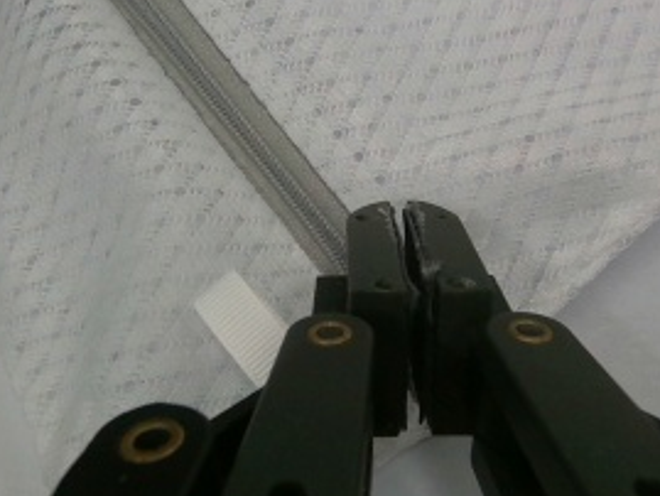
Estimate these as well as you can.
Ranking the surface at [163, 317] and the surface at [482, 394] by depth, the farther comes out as the surface at [163, 317].
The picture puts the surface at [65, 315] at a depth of 109 millimeters.
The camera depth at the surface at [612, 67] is 121 millimeters.
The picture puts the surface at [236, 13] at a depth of 146 millimeters.
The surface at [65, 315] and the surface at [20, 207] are 35 millimeters apart.
